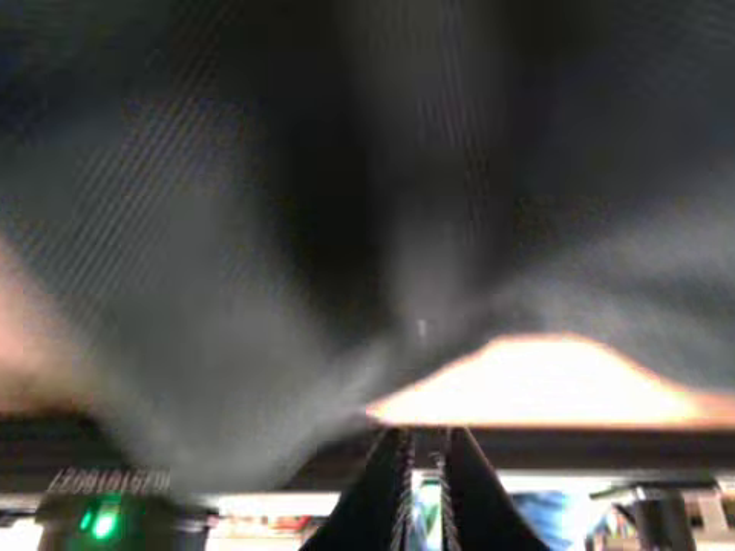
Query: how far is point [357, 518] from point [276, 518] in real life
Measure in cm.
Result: 17.0 cm
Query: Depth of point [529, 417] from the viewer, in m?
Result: 0.195 m
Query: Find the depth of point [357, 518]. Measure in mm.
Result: 62 mm
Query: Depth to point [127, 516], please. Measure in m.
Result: 0.206 m
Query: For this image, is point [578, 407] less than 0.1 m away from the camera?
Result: No
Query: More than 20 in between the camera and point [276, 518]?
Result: No
